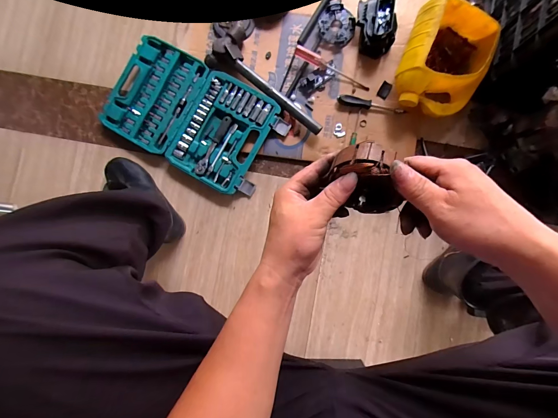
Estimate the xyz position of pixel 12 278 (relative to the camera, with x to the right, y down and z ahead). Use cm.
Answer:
(-20.9, 5.5, 22.2)

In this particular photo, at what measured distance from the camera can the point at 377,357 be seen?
67.1cm

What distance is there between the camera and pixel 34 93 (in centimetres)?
77.5

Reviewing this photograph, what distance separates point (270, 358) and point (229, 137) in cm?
53.0

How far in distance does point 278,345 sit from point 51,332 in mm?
201

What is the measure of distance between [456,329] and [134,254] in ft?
2.366

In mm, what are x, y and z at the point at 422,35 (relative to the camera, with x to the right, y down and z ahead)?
(302, -366, 597)

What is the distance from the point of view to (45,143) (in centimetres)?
76.4

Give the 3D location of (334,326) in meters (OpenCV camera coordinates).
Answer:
(0.133, 0.282, 0.680)

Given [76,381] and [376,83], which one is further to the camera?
[376,83]

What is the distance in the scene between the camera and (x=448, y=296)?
0.677 m

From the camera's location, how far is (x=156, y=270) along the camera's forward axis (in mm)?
696

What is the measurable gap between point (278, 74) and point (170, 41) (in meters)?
0.306

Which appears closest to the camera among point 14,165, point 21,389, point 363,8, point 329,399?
point 21,389

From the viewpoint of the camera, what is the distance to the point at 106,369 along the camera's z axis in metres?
0.263

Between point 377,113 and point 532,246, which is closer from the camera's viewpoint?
point 532,246

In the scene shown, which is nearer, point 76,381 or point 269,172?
point 76,381

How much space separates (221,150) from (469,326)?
2.375 feet

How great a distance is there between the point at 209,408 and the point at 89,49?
0.926m

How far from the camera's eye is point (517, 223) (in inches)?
8.34

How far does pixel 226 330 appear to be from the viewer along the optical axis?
281 mm

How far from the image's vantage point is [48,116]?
770mm

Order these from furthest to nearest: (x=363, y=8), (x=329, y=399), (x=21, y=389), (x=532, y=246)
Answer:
(x=363, y=8) → (x=329, y=399) → (x=21, y=389) → (x=532, y=246)
